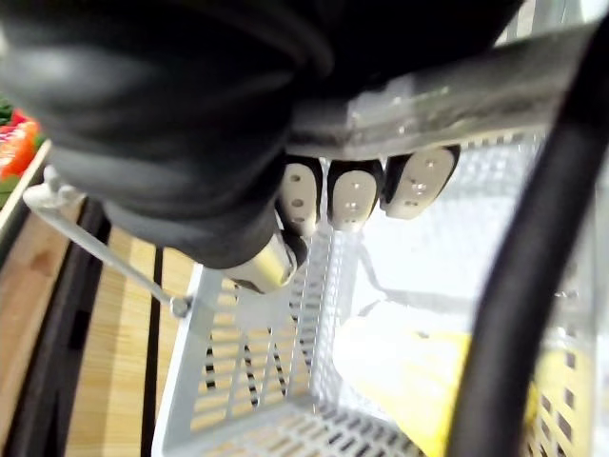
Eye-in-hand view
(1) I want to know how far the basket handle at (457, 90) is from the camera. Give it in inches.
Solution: The camera is 2.4 in from the basket handle at (457, 90).
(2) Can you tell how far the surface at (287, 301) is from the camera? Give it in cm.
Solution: 30.4 cm.
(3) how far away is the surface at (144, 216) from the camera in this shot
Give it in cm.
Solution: 6.8 cm or so.
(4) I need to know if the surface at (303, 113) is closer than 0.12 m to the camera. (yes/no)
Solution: yes
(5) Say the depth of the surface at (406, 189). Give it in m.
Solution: Approximately 0.098 m.
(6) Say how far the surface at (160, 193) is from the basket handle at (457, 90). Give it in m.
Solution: That's roughly 0.066 m.
